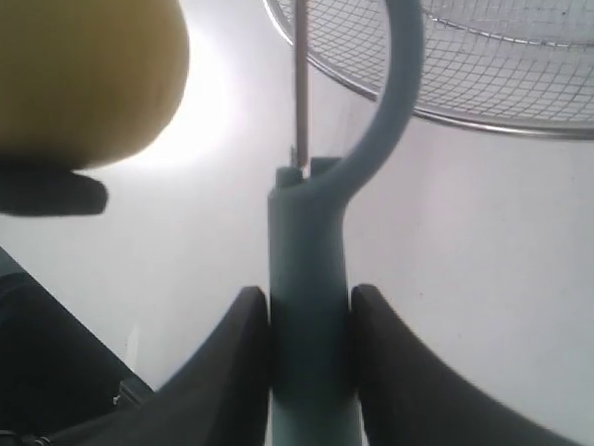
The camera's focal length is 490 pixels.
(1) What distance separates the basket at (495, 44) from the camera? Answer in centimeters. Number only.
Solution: 25.3
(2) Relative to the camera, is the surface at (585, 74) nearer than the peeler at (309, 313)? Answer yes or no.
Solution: no
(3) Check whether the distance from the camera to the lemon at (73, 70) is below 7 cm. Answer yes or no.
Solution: no
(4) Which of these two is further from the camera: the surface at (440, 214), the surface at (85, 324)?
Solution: surface at (85, 324)
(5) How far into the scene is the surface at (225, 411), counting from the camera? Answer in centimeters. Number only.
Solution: 7.3
